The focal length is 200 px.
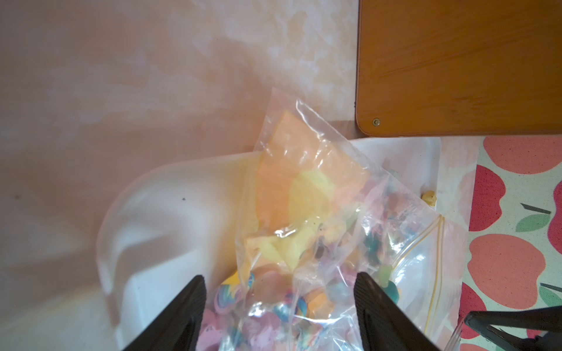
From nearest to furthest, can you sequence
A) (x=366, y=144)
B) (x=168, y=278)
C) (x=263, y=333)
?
(x=168, y=278)
(x=263, y=333)
(x=366, y=144)

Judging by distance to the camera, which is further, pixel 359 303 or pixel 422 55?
pixel 422 55

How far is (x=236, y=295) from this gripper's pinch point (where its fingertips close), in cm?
4.0

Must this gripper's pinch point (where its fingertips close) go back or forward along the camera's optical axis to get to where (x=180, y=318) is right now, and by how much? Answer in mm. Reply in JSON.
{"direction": "back", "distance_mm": 24}

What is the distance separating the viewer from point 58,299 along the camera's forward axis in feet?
0.27

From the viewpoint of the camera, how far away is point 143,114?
0.301 feet

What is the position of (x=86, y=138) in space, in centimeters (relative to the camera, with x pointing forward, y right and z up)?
(8.2, -7.9, 1.3)

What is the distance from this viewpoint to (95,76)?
0.08 m

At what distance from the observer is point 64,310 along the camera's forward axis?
83 mm

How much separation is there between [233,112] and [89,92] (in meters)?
0.06

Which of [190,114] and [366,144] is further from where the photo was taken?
[366,144]

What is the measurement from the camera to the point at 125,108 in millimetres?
88

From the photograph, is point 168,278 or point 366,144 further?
point 366,144

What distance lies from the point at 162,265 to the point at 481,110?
0.20 m

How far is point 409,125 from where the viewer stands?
14.9 centimetres

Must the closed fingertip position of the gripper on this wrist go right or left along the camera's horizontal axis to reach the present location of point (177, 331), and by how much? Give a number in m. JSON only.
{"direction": "left", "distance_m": 0.036}

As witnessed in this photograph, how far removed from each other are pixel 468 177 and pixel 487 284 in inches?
13.39

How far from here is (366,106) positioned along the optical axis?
0.17 m

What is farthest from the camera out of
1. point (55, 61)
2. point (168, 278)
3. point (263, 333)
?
point (263, 333)

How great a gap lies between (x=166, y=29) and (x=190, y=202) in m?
0.08

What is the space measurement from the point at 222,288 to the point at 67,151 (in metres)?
0.10

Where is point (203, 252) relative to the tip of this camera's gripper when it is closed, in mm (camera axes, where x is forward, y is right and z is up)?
(18, -42, 7)

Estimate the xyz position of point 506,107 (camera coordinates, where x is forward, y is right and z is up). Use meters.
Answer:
(0.108, 0.127, 0.033)

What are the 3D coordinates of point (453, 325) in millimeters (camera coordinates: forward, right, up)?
(547, 492, -400)

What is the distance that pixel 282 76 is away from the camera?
0.437 ft

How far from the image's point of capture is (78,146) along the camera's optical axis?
0.08m

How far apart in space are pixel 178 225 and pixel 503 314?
27.7 cm
